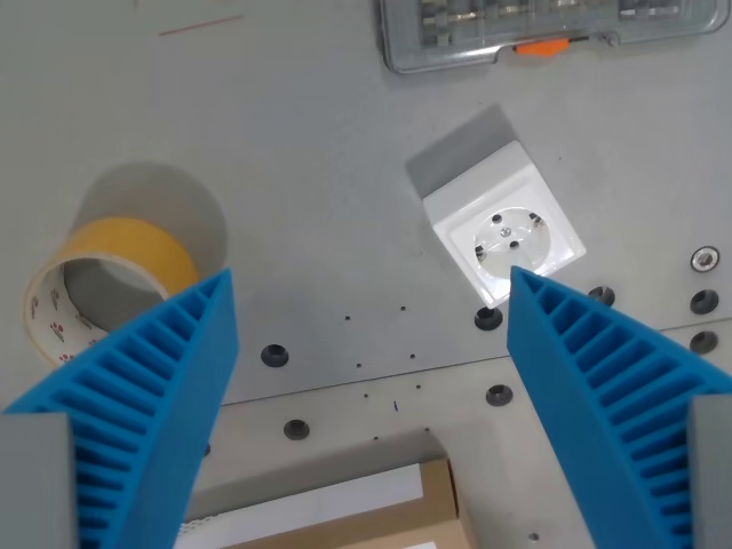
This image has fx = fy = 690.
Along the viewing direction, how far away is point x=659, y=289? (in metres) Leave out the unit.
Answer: 0.438
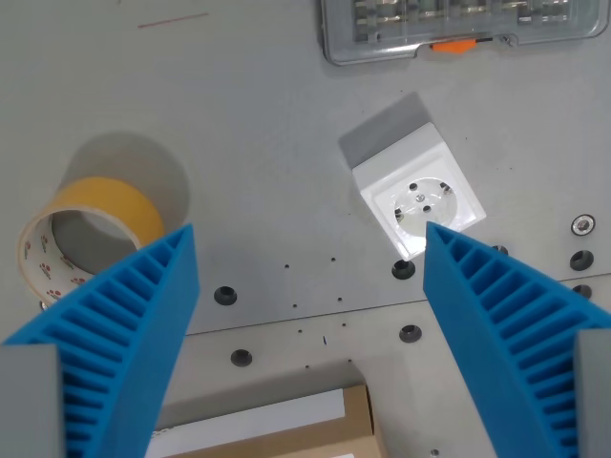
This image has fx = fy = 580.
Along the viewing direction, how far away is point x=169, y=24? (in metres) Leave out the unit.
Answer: 0.366
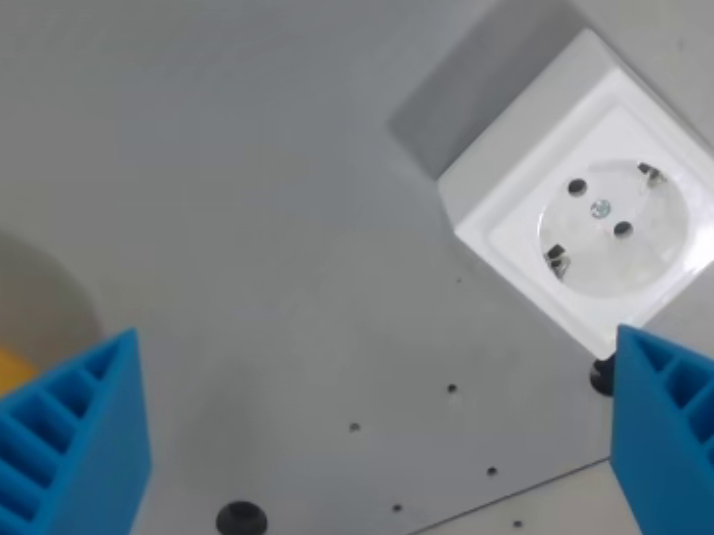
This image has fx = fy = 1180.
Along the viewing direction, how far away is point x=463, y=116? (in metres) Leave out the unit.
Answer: 0.361
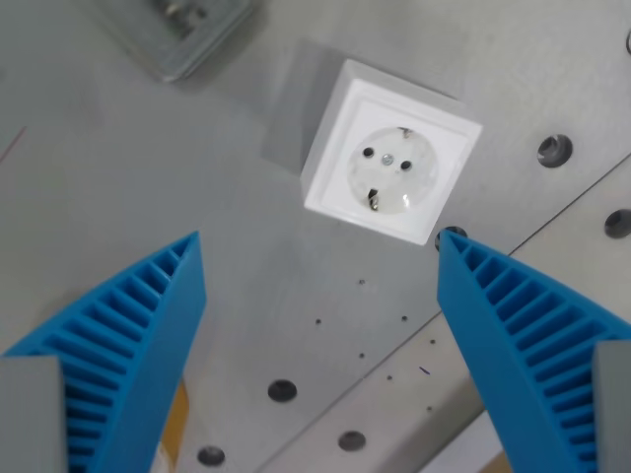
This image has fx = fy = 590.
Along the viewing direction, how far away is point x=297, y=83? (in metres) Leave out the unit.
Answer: 0.293
